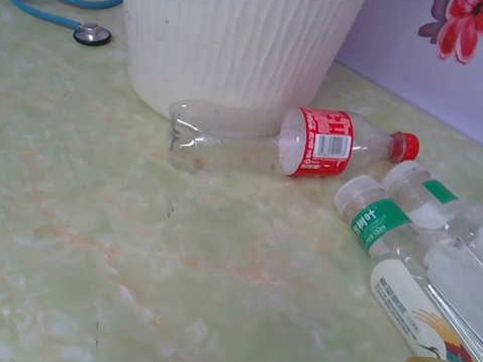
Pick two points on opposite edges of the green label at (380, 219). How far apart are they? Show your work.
True span ≈ 3.8 cm
Edges: (358, 235), (399, 207)
Span in the image = √((399 − 358)² + (235 − 207)²) = 50 px
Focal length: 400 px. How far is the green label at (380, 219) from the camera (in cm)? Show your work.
Depth = focal length × true span ÷ span in the image = 400 × 3.8 ÷ 50 = 30.4 cm
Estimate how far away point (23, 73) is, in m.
0.428
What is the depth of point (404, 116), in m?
0.486
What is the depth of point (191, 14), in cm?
32.2
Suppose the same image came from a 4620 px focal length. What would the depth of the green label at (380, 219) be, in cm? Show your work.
Depth = focal length × true span ÷ span in the image = 4620 × 3.8 ÷ 50 = 351.1 cm
